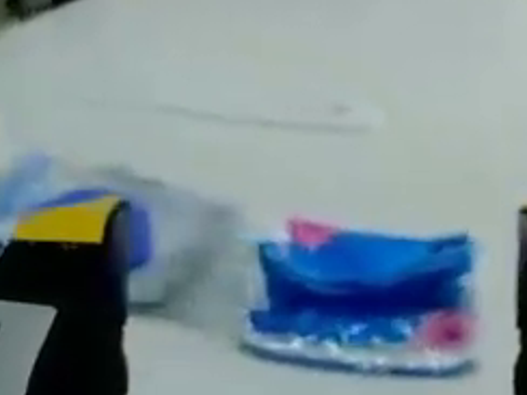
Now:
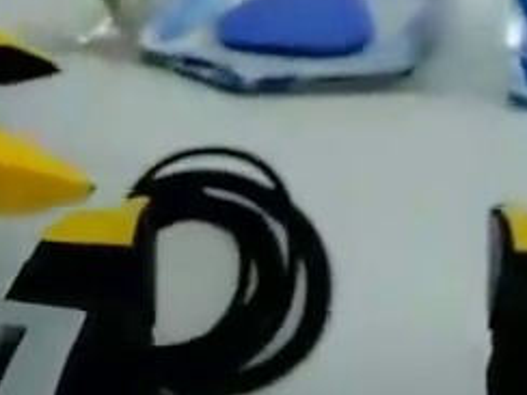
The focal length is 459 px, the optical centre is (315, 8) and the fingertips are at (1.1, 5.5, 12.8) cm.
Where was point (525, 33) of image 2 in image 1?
[262, 287]
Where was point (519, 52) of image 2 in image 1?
[252, 305]
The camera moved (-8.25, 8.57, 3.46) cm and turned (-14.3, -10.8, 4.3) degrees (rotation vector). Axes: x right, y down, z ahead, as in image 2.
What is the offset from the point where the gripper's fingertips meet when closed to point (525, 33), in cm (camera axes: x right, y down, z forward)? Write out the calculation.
Match in image 1: (262, 287)
Lens distortion: too large to triangulate
Estimated depth ≈ 22.2 cm
Right of the camera ≈ 11.0 cm
Down from the camera ≈ 1.3 cm
Offset = (right, down, depth) - fingertips = (11.0, 1.3, 22.2) - (1.1, 5.5, 12.8) = (9.9, -4.2, 9.4) cm
Between the fingers? no
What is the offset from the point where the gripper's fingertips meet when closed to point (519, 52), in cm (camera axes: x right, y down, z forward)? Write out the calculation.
Match in image 1: (252, 305)
Lens distortion: too large to triangulate
Estimated depth ≈ 21.6 cm
Right of the camera ≈ 10.4 cm
Down from the camera ≈ 2.3 cm
Offset = (right, down, depth) - fingertips = (10.4, 2.3, 21.6) - (1.1, 5.5, 12.8) = (9.3, -3.2, 8.8) cm
Between the fingers? no
